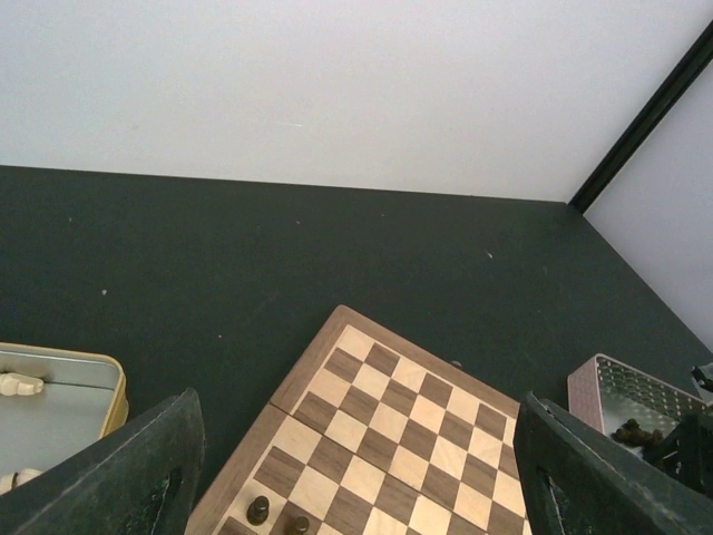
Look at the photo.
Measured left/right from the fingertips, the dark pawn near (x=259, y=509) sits 7.1 cm to the left.
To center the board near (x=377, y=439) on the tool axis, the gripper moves 1.3 cm to the right and 22.5 cm down.
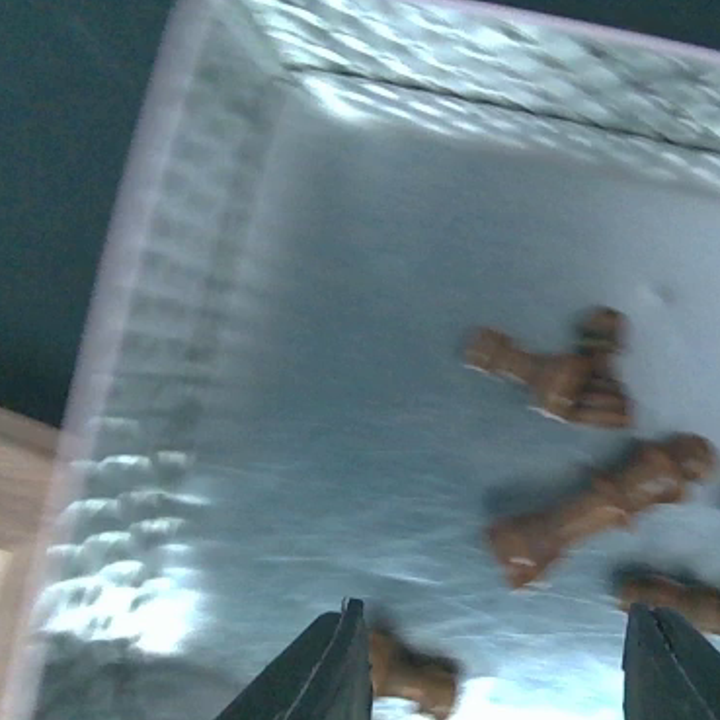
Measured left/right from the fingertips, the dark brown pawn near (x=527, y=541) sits 0.8 cm to the right.
